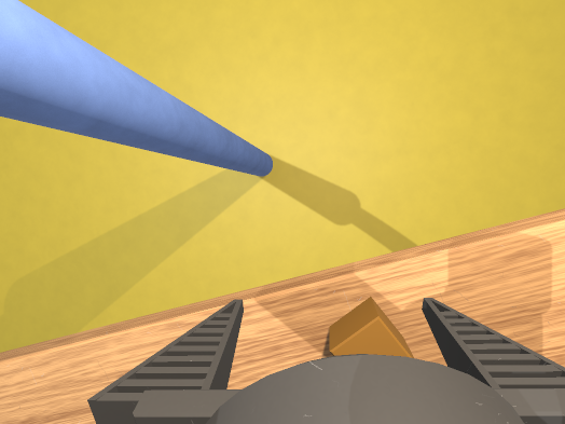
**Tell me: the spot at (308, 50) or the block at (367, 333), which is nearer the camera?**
The block at (367, 333) is closest.

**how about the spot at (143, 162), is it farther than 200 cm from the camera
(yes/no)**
No

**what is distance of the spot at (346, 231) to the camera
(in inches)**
43.8 in.

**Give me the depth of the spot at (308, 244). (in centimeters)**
The camera is 113.8 cm from the spot at (308, 244).

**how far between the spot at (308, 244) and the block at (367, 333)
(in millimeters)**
Roughly 990 mm in a straight line.

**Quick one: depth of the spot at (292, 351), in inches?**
Approximately 7.5 in.

